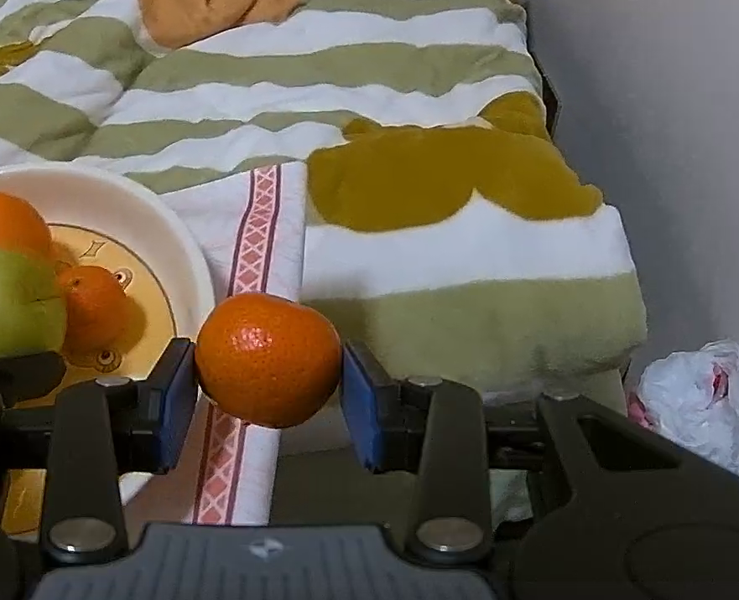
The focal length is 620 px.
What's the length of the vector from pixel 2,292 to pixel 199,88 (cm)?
54.8 centimetres

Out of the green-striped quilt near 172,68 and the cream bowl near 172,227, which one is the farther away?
The green-striped quilt

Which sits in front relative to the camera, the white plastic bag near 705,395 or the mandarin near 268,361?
The mandarin

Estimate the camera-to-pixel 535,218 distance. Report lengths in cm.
42.0 centimetres

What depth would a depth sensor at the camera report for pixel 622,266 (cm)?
41.6 centimetres

